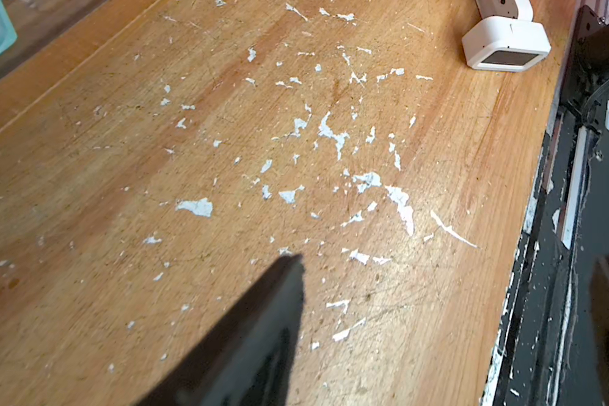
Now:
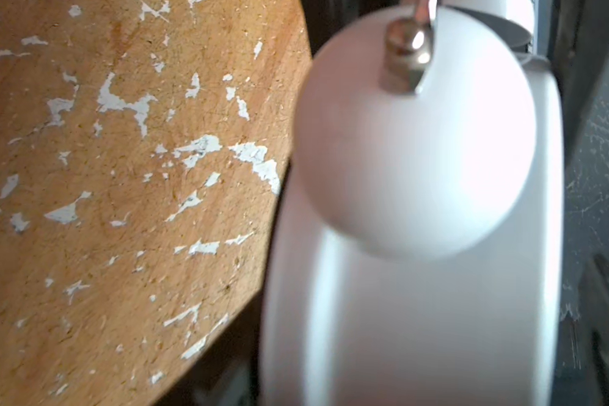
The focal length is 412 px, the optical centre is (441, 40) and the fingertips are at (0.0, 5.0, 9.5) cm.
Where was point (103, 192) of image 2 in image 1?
[310, 189]
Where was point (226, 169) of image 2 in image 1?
[381, 202]
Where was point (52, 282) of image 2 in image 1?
[273, 241]
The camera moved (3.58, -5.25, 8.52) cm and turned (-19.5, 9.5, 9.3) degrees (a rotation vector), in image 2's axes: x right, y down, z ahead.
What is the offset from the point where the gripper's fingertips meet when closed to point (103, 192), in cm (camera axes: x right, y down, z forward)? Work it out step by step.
Same point in image 1: (310, 189)
Lens distortion: small
Without the rotation = (310, 189) rotated by (19.5, -9.5, -9.3) degrees = (257, 72)
Shift in x = 257 − 103 = 154 px
Pixels from centre = 257 − 441 = -184 px
Depth = (focal length × move right − pixels from centre × move ahead) ÷ shift = (412 × 3.58 − (-184) × 8.52) ÷ 154 = (1474.96 − (-1567.68)) ÷ 154 = 3042.64 ÷ 154 = 19.8 cm
Right of the camera ≈ -16.4 cm
Down from the camera ≈ 6.8 cm
Offset = (right, down, depth) − fingertips = (-16.4, 6.8, 19.8) − (0.0, 5.0, 9.5) = (-16.4, 1.8, 10.3) cm
Between the fingers? no
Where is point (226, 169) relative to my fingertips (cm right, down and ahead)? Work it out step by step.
Same point in image 1: (381, 202)
Lens distortion: small
Without the rotation = (381, 202) rotated by (19.5, -9.5, -9.3) degrees = (331, 70)
Shift in x = 331 − 226 = 105 px
Pixels from centre = 331 − 441 = -110 px
Depth = (focal length × move right − pixels from centre × move ahead) ÷ shift = (412 × 3.58 − (-110) × 8.52) ÷ 105 = (1474.96 − (-937.2)) ÷ 105 = 2412.16 ÷ 105 = 23.0 cm
Right of the camera ≈ -12.1 cm
Down from the camera ≈ 6.7 cm
Offset = (right, down, depth) − fingertips = (-12.1, 6.7, 23.0) − (0.0, 5.0, 9.5) = (-12.1, 1.7, 13.5) cm
Between the fingers? no
